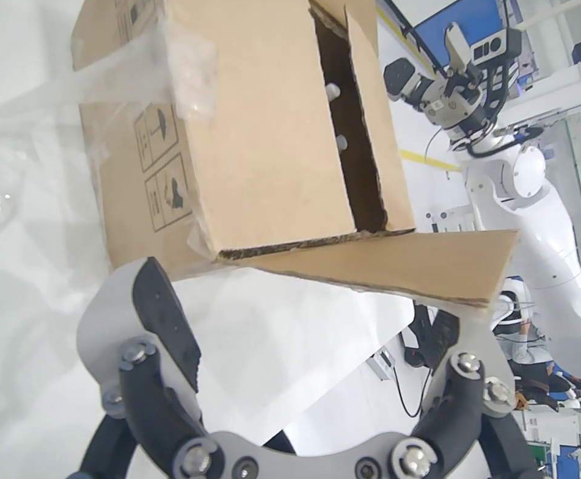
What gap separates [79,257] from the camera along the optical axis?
0.799 feet

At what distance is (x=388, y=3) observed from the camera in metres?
3.062

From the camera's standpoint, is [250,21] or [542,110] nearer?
[250,21]

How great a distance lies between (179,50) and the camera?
6.52 inches

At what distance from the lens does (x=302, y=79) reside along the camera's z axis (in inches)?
8.97

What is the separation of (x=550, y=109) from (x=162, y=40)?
6.416 m

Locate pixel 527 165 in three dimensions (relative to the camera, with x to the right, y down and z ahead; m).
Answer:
(0.339, -0.109, 0.397)

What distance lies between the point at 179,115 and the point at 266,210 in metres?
0.068

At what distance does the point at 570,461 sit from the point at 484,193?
6168 mm

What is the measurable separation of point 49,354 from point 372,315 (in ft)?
1.634

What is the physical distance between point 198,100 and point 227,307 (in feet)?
0.754

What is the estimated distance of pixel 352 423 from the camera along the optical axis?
53.97 inches

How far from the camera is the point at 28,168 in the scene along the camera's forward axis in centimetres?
23.4

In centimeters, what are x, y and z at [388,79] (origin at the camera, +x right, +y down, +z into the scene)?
(14.2, -23.4, 43.2)

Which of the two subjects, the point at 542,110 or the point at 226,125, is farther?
the point at 542,110

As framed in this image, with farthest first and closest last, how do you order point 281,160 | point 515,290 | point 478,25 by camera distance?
1. point 478,25
2. point 515,290
3. point 281,160

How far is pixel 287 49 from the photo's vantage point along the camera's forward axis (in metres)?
0.224

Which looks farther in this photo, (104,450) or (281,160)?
(281,160)

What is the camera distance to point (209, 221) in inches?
6.06

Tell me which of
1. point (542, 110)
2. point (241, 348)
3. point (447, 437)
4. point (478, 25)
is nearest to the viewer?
point (447, 437)

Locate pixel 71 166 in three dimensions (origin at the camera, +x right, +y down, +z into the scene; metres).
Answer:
(-0.185, -0.061, 0.255)

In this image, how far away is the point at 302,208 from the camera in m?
0.201

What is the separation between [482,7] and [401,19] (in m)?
0.905
